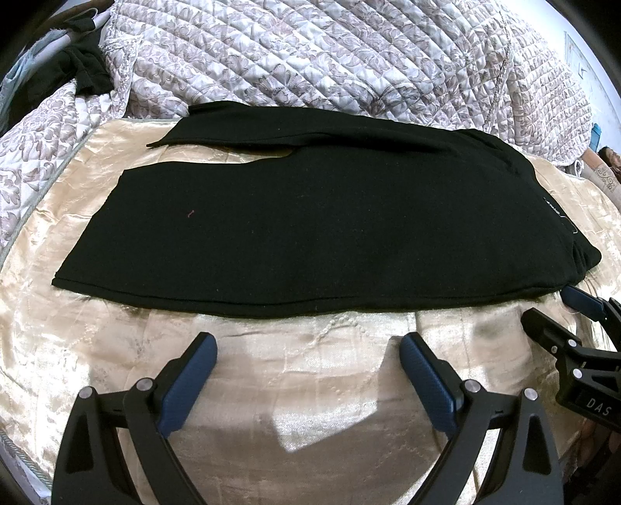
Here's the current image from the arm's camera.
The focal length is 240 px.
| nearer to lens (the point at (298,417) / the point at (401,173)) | The point at (298,417) |
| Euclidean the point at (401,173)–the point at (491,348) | 0.167 m |
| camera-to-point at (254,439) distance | 0.078 m |
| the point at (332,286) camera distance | 0.125 m |
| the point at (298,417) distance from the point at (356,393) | 0.027 m |
